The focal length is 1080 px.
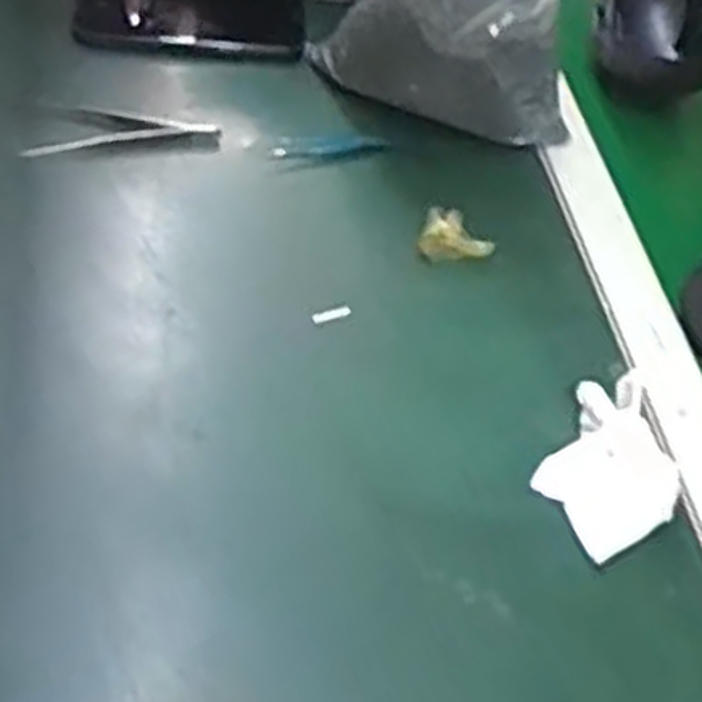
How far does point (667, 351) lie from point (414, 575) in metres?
0.222

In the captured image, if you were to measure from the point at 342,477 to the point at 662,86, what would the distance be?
0.398 metres

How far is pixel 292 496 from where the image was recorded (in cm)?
54.4

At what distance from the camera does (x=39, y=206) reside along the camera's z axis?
0.611m

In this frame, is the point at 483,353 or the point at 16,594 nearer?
the point at 16,594

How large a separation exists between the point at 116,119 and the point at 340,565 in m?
0.310

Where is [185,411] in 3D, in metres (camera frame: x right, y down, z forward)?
(-0.085, 0.030, 0.555)

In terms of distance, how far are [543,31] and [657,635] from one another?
34.1 cm

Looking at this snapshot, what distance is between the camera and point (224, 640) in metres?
0.501

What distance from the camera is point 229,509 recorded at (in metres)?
0.533

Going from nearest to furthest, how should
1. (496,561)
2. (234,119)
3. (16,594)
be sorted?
(16,594) → (496,561) → (234,119)

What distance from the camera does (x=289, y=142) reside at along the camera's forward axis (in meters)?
0.688

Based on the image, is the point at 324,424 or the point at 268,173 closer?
the point at 324,424

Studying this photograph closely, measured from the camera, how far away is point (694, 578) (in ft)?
1.825

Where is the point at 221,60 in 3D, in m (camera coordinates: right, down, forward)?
(-0.089, -0.199, 0.718)

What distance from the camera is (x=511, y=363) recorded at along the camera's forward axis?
0.615 meters

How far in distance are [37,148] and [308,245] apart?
0.176 metres

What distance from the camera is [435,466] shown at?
0.570 m

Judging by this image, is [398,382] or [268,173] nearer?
[398,382]

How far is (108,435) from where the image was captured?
53.9 centimetres

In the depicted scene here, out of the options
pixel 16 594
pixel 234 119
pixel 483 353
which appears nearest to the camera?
pixel 16 594

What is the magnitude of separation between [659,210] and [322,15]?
0.951 feet

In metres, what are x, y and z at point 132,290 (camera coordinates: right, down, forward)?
(-0.121, -0.033, 0.591)
